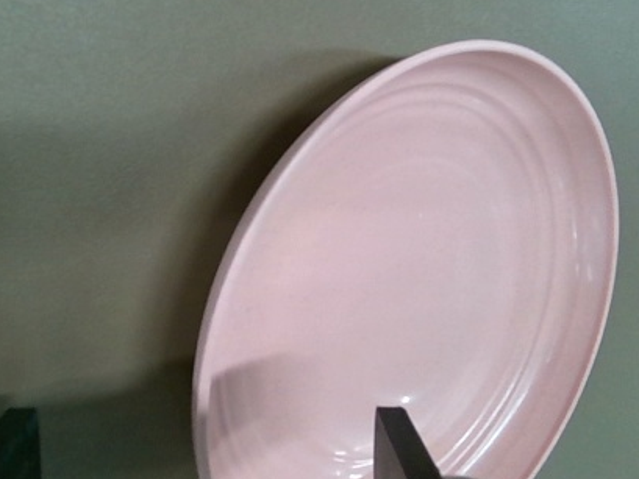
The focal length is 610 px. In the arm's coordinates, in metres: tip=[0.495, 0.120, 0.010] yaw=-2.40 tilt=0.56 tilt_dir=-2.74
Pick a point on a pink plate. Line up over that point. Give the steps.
Pink plate: pixel (419, 262)
Where the gripper would land: (176, 389)
Error right in the image ≈ 0.099 m
Error up in the image ≈ 0.019 m
Image right, in the arm's axes = (cos(yaw), sin(yaw)) = (cos(-2.40), sin(-2.40)) = (-0.737, -0.675)
Image up, in the arm's axes = (-sin(yaw), cos(yaw)) = (0.675, -0.737)
Move = error right × image right + error up × image up = 0.099 × (-0.737, -0.675) + 0.019 × (0.675, -0.737) = (-0.060, -0.081) m
New position = tip + move = (0.495, 0.120) + (-0.060, -0.081) = (0.435, 0.039) m
Length of the move = √((-0.060)² + (-0.081)²) = 0.101 m
Lined up already (within 0.02 m)? 0.101 ≥ 0.02, so no
